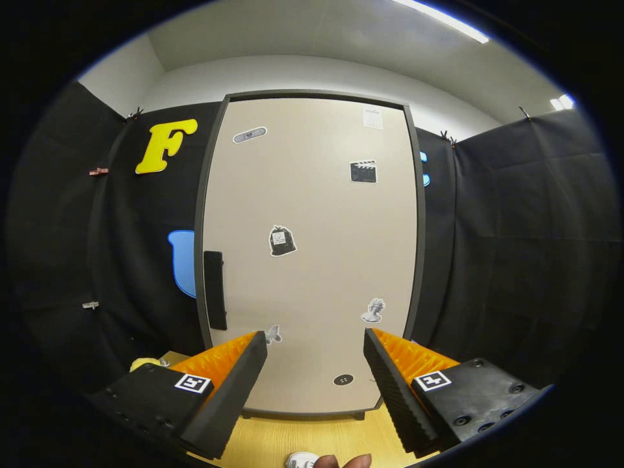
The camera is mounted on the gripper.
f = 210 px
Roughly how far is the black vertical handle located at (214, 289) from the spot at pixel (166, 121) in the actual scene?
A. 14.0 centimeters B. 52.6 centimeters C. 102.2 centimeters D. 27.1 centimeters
C
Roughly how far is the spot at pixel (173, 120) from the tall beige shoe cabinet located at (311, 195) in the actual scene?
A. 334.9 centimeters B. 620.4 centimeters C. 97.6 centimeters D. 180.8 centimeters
C
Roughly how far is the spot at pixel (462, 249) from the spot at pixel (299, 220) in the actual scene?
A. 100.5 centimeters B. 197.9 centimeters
A
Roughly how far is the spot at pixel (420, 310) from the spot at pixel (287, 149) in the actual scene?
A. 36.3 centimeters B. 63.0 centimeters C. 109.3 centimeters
C
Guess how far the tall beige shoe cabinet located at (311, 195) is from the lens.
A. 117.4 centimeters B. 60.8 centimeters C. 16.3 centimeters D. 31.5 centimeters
D
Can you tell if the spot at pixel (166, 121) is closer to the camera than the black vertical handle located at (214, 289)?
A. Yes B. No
B
